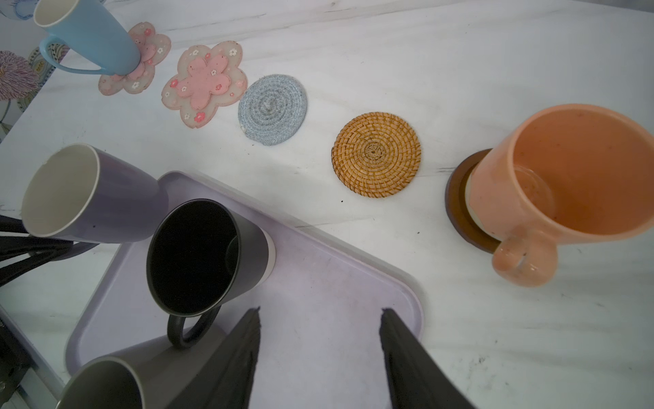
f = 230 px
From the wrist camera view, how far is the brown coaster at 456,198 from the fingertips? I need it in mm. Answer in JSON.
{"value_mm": 221}
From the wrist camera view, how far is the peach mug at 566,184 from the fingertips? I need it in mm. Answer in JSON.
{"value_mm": 259}
